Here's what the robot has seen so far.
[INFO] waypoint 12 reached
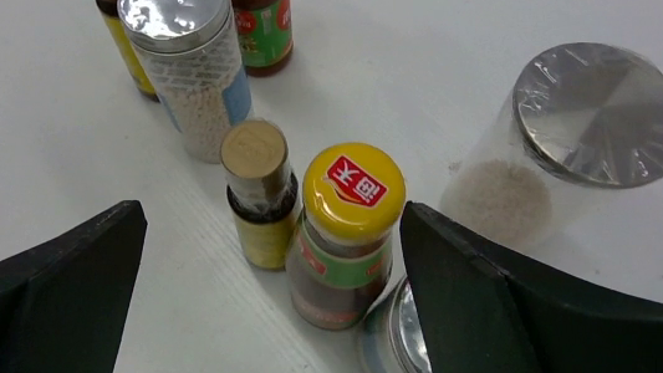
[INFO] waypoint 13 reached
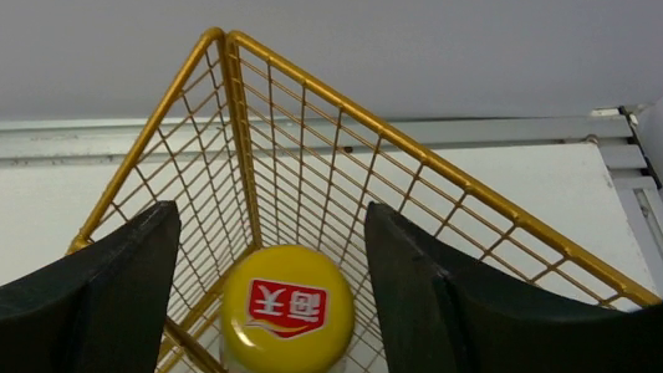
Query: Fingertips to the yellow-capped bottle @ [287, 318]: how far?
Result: Roughly 41 millimetres.
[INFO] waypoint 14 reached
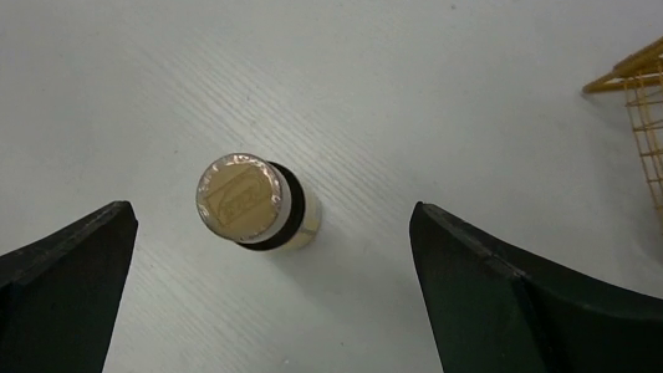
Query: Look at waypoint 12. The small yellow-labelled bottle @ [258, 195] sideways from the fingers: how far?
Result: Looks like 5 millimetres to the left.
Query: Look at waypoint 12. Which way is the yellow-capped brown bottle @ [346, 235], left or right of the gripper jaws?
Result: It's right for the yellow-capped brown bottle @ [346, 235].
